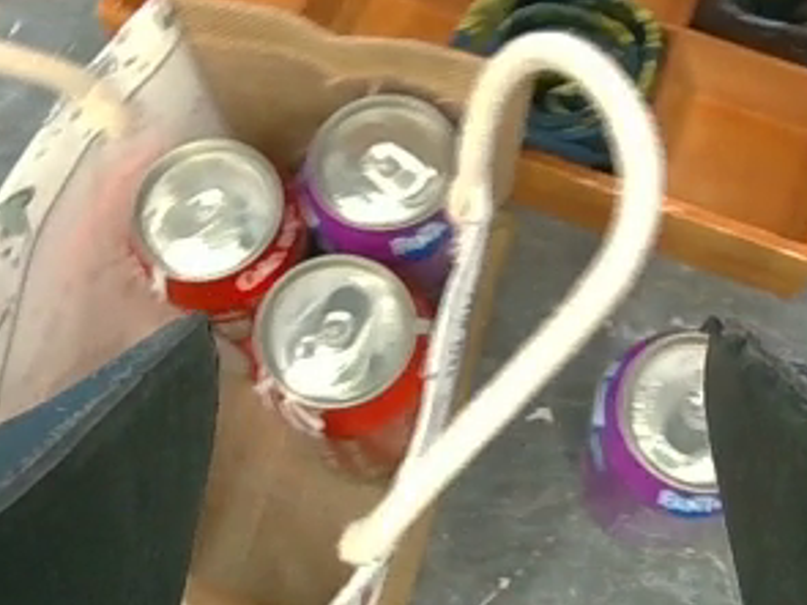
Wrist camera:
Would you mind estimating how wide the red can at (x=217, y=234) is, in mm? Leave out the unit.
62

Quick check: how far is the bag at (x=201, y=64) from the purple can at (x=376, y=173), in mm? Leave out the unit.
77

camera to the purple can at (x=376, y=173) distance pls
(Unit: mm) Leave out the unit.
385

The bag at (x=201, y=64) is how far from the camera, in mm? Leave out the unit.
393

